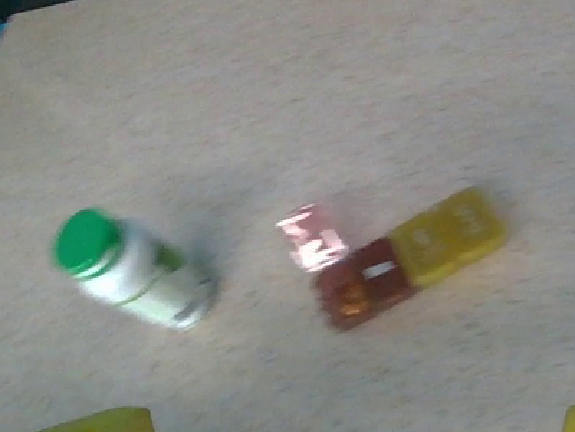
(1) The green cap @ [89, 235] or the white bottle, which one is longer in real life?
(A) the white bottle
(B) the green cap
Solution: A
(2) Given the location of the white bottle @ [127, 270], what camera-frame translation (left/right, up/down, forward/back) would bring the green cap @ [89, 235] to it?
(A) right 18 millimeters, down 20 millimeters and forward 10 millimeters
(B) right 18 millimeters, up 20 millimeters and forward 10 millimeters
Solution: A
